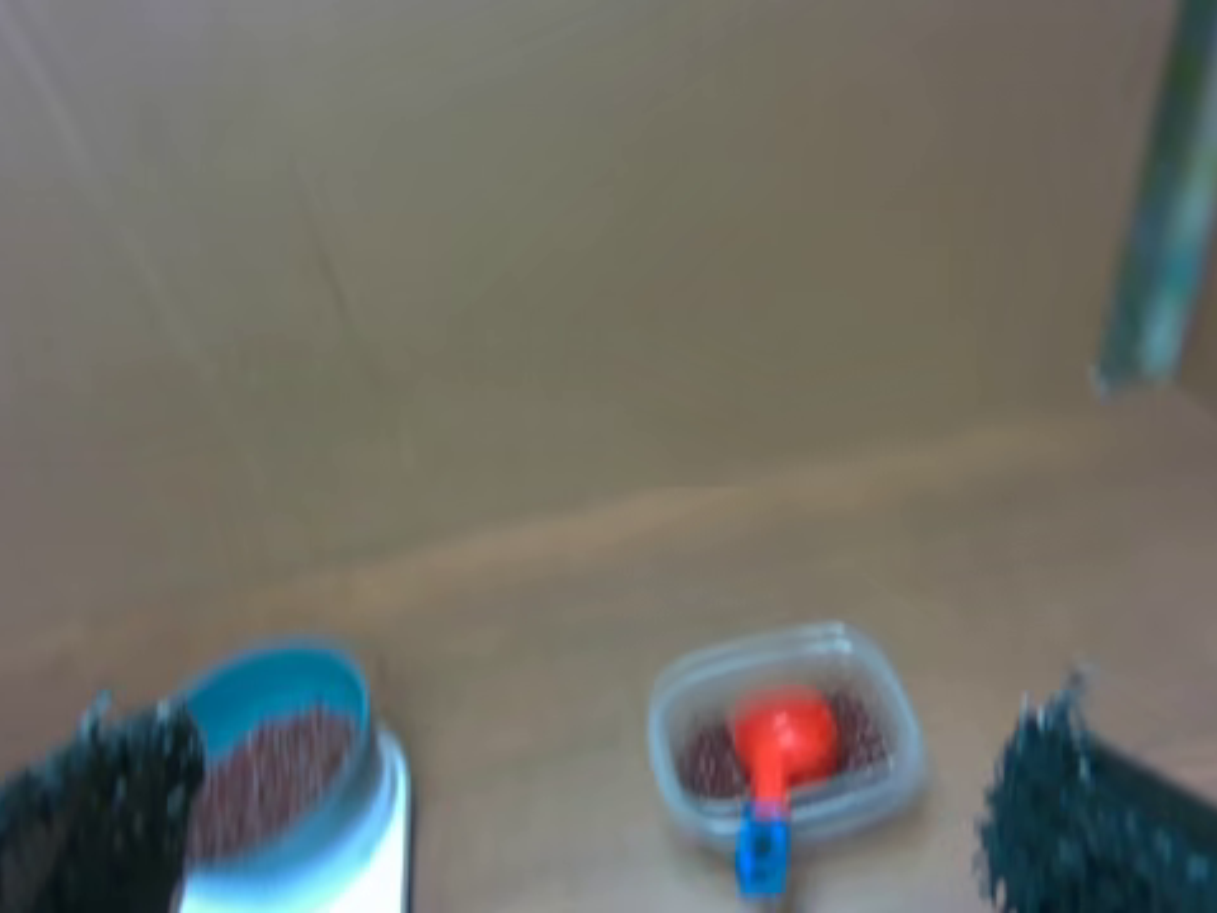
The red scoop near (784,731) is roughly 6.0 cm across.
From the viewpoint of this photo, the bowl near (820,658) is 54.4 cm away.
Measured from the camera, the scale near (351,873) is 53.0 cm away.
